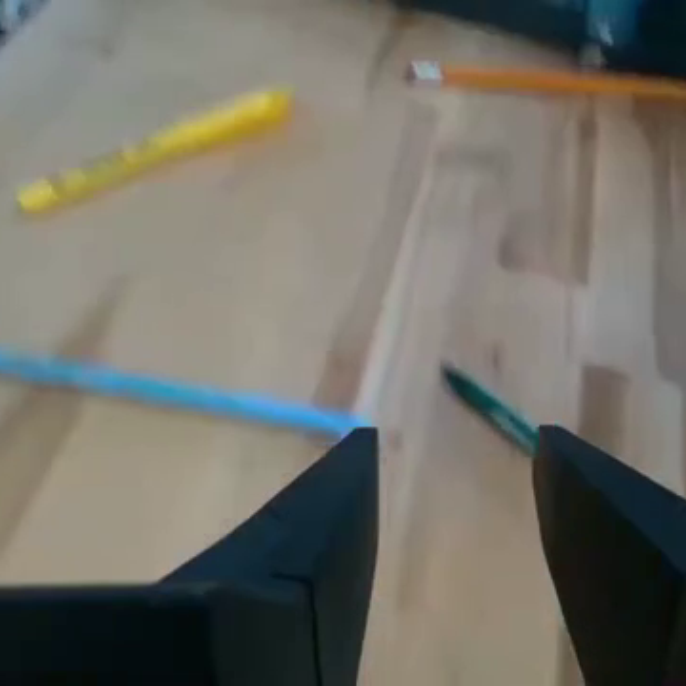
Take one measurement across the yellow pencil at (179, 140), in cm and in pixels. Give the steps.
Physical size: about 13.3 cm
Endpoints: (18, 201), (291, 99)
Size in pixels = sqrt((291 - 18)^2 + (201 - 99)^2) = 291 px
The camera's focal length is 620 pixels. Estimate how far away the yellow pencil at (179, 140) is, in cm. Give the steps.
Distance = focal length * physical size / size in pixels = 620 * 13.3 / 291 = 28.3 cm
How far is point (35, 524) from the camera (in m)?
0.20
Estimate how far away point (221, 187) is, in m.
0.28
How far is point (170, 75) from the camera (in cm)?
31.9
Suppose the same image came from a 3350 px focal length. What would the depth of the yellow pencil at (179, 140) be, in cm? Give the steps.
Distance = focal length * physical size / size in pixels = 3350 * 13.3 / 291 = 153.1 cm
